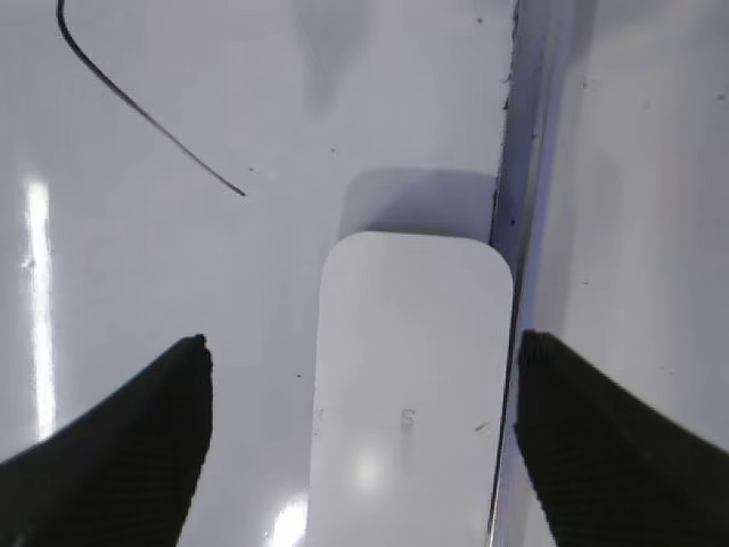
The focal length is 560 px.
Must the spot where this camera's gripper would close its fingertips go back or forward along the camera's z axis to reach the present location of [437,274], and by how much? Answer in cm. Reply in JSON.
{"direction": "forward", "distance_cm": 5.2}

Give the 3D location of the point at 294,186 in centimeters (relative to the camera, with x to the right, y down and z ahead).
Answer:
(-2.6, -2.4, 19.9)

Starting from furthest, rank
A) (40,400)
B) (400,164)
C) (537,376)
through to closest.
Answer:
(40,400)
(400,164)
(537,376)

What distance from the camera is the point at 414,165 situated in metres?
0.195

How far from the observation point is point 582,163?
198 mm

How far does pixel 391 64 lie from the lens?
188mm

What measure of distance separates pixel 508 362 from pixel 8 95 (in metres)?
0.202

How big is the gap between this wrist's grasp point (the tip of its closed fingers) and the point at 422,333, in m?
0.058

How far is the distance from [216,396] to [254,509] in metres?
0.051

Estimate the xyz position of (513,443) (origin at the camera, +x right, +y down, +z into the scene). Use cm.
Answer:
(5.8, 7.6, 22.3)

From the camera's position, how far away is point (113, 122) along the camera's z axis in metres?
0.197

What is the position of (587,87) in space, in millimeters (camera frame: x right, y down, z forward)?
(75, -56, 192)

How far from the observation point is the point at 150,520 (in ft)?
0.293

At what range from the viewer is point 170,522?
0.098 metres

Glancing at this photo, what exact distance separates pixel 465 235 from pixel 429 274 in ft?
0.108

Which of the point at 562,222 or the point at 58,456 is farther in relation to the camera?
the point at 562,222

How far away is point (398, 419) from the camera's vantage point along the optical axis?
0.601 ft

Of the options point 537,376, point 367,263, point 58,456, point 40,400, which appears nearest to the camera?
point 58,456

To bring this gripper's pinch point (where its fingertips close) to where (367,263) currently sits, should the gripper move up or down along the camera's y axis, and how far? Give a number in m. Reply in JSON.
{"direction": "up", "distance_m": 0.022}

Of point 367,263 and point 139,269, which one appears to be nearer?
point 367,263

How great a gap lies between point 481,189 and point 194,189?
0.102m

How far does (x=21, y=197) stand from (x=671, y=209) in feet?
0.765

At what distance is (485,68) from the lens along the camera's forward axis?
187 millimetres

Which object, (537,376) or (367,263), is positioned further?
(367,263)

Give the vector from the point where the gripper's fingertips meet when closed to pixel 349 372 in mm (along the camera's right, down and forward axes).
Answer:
(-5, 13, 59)

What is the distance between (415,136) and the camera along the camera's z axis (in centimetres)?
19.3

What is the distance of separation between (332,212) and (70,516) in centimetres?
14.4
